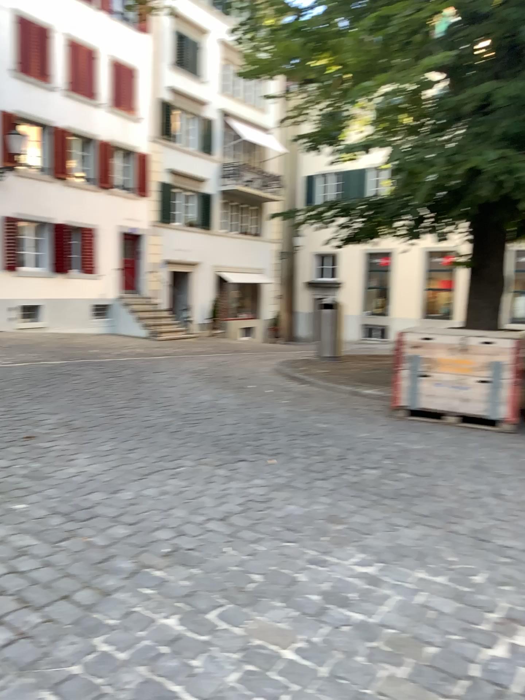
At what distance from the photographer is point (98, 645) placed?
2.01m

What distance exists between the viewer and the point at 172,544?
2.83 meters

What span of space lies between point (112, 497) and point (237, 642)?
5.12 ft

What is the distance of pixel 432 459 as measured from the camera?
4.60 meters

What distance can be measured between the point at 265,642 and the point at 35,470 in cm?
233

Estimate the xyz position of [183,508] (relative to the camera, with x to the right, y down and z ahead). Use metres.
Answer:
(-0.44, 0.94, 3.30)

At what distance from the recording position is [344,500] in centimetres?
358

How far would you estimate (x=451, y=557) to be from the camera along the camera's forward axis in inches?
113

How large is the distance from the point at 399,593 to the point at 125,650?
116cm

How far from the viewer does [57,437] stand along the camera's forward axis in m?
4.62

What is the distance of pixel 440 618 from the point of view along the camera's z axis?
231cm

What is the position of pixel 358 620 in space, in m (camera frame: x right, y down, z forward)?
(0.38, 1.08, 2.25)

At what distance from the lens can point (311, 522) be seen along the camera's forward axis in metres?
3.20

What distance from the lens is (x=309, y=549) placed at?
2854mm

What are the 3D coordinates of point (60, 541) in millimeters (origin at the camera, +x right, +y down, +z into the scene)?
(-976, 965, 2818)
